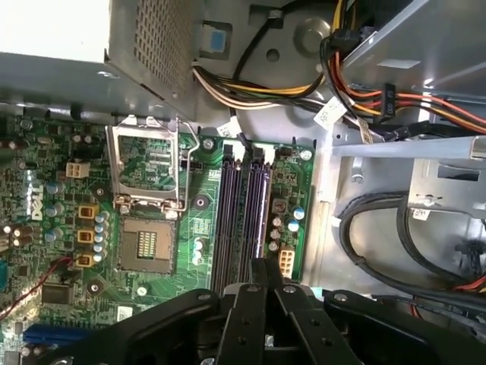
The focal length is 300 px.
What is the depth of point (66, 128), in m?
0.211
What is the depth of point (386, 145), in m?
0.138
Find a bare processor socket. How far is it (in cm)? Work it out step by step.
Pixel: (147, 242)
Edge pixels: (120, 242), (174, 248)
Size in the image = √((174 − 120)² + (248 − 242)²) = 54 px
Physical size ≈ 4.0 cm
Depth = focal length × physical size ÷ size in the image = 300 × 4.0 ÷ 54 = 22.2 cm
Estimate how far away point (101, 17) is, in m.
0.074
